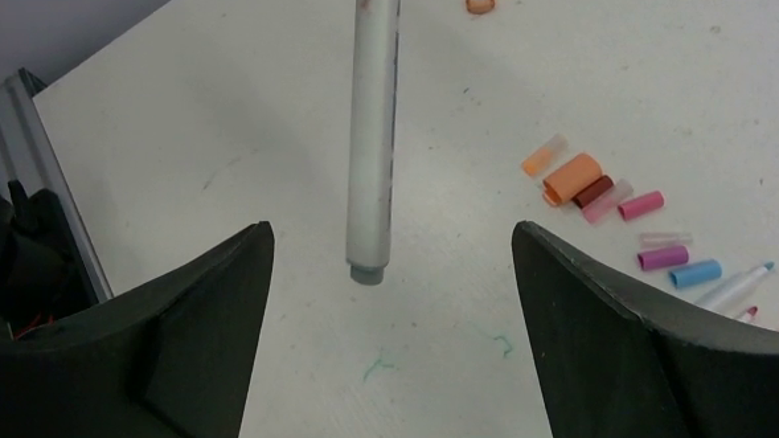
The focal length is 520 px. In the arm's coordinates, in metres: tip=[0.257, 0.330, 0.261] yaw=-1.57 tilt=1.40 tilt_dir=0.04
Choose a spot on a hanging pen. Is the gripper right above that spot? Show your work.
Hanging pen: at (376, 85)
Going straight down, the gripper lands at: (391, 209)
Offset right in the image ≈ 0.002 m
Offset up in the image ≈ 0.025 m
Image right, in the arm's axes = (cos(yaw), sin(yaw)) = (cos(-1.57), sin(-1.57)) = (0.001, -1.000)
Image up, in the arm's axes = (-sin(yaw), cos(yaw)) = (1.000, 0.001)
Move = offset right · image right + offset up · image up = 0.002 · (0.001, -1.000) + 0.025 · (1.000, 0.001) = (0.025, -0.002) m
New position = tip + move = (0.257, 0.330) + (0.025, -0.002) = (0.282, 0.328) m
Distance to move = √(0.025² + (-0.002)²) = 0.025 m
Lined up (within 0.02 m)? 0.025 ≥ 0.02, so no
